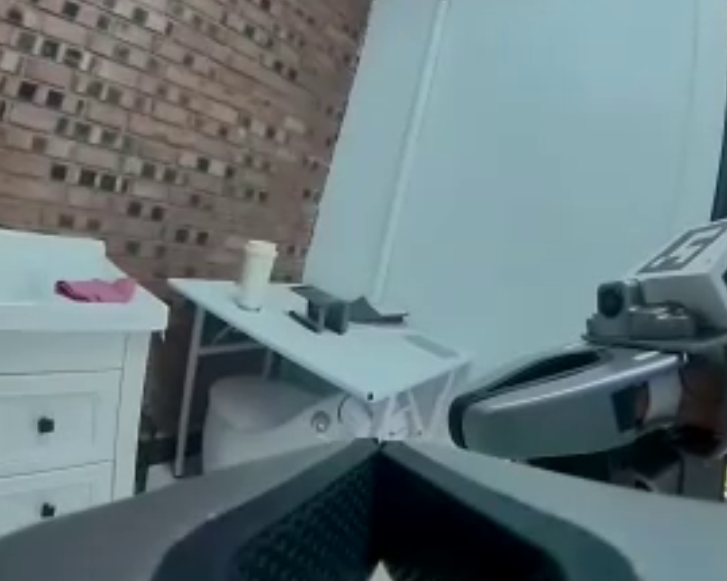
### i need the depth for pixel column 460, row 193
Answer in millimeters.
1580 mm.

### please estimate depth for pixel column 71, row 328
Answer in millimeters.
681 mm.

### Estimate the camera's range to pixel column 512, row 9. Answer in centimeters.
147.6 cm.

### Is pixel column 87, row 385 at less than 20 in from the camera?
No.

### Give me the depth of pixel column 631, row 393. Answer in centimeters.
15.6 cm.

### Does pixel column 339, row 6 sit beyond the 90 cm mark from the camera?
Yes.

